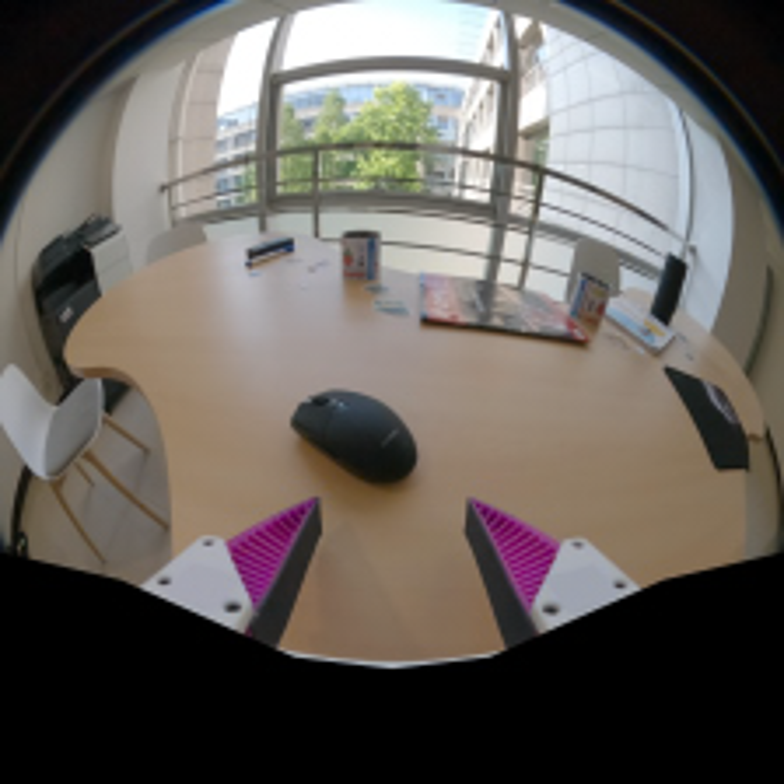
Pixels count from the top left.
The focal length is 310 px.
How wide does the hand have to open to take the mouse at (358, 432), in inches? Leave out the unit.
2.1

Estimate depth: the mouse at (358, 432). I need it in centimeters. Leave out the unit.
22.0

